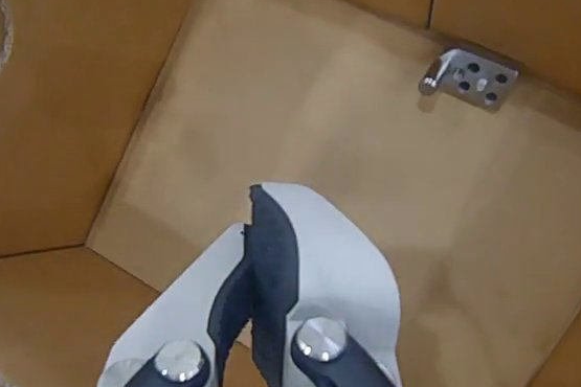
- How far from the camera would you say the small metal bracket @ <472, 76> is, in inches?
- 10.6 inches
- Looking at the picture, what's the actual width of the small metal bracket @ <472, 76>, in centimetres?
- 2.6 centimetres
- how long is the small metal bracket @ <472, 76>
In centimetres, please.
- 4.6 centimetres
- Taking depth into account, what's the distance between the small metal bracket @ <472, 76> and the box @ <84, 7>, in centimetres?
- 20.8 centimetres
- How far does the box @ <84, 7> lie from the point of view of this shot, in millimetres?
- 253 millimetres
